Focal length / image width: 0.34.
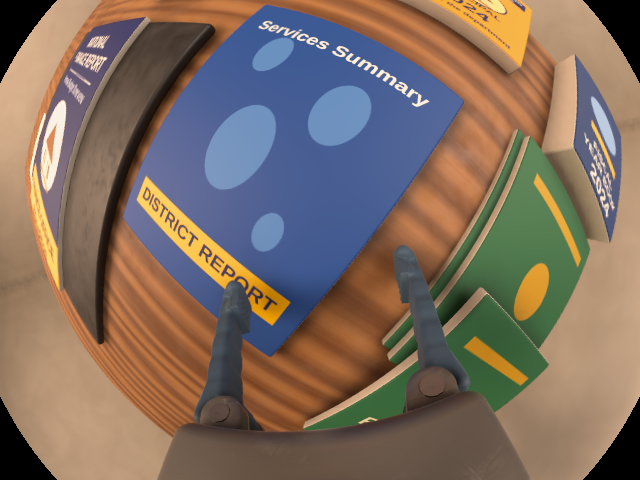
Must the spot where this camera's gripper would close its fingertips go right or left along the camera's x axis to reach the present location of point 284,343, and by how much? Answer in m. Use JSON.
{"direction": "left", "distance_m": 0.037}

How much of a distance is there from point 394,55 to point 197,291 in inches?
12.21

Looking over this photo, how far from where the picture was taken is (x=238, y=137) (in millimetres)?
169

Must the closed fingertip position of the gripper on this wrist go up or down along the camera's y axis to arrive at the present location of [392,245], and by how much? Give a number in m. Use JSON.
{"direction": "up", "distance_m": 0.029}

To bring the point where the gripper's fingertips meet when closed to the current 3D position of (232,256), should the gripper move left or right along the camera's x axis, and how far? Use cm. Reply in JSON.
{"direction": "left", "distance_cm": 8.0}

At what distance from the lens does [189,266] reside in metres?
0.192

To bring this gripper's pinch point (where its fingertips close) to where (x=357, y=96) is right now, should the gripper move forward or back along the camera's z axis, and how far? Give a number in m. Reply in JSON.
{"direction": "back", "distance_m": 0.019}

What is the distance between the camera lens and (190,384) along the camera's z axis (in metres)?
0.239

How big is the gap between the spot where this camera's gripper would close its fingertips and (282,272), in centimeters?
3.4

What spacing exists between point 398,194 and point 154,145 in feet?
0.867

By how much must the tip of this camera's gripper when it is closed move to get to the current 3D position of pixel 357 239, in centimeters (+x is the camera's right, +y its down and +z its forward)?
(3.1, -3.4, -0.1)

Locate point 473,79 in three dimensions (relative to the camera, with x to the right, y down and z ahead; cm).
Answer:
(17.0, -17.8, 14.6)

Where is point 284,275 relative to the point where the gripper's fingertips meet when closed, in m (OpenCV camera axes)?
(-0.030, -0.003, 0.009)

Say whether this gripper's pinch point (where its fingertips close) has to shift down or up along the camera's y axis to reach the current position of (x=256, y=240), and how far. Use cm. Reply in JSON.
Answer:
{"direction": "up", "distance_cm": 3.3}

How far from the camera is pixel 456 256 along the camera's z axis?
0.550 feet

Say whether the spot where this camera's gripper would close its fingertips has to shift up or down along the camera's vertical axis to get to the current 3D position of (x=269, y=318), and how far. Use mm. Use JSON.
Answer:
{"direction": "down", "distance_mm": 41}

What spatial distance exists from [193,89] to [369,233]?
9.42 inches

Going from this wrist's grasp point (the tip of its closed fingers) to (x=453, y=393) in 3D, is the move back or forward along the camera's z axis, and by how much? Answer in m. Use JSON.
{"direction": "back", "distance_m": 0.127}

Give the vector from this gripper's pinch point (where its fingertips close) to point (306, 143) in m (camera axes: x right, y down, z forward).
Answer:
(-0.010, -0.113, -0.008)

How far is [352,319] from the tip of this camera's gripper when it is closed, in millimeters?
58
